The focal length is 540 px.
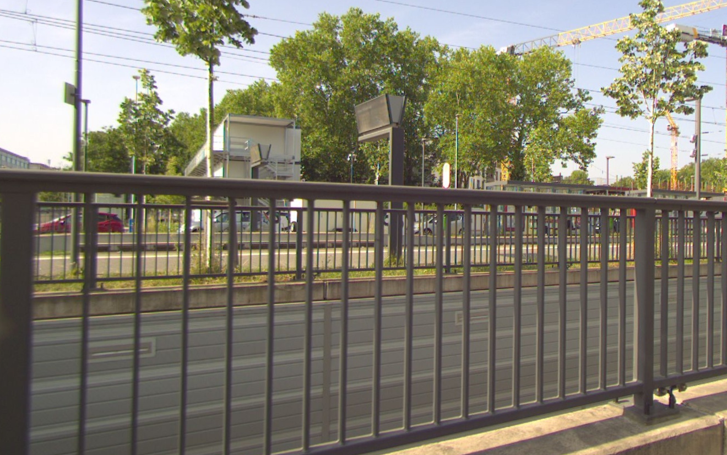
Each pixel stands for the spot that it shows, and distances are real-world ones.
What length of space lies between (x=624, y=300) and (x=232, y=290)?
293 inches

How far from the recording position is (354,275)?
26.4 feet

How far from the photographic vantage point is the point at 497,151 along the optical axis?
160 ft

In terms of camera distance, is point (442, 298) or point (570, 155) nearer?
point (442, 298)

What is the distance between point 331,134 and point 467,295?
46.9 metres

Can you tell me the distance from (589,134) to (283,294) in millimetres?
47880

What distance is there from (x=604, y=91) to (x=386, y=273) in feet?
27.1

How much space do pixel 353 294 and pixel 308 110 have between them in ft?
146

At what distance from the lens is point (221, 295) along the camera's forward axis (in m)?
7.25

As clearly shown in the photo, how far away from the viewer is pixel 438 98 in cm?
5033

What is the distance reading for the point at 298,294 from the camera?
7669 mm

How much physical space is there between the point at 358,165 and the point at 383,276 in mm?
57900

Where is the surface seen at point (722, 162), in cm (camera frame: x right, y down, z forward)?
(2722, -464, 3809)

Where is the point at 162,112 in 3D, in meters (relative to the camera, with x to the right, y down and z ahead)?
(-7.97, -4.45, 22.80)

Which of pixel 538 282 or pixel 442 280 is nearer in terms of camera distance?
pixel 442 280

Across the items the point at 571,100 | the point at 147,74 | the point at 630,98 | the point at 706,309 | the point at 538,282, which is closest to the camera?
the point at 538,282

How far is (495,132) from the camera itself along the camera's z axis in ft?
158

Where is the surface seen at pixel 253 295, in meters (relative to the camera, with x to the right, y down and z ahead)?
(-1.43, 0.86, 7.42)

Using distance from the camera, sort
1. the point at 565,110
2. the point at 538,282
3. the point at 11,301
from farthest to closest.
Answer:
1. the point at 565,110
2. the point at 538,282
3. the point at 11,301

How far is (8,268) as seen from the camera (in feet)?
28.9

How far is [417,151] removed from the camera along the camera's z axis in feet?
196

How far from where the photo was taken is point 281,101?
56242mm
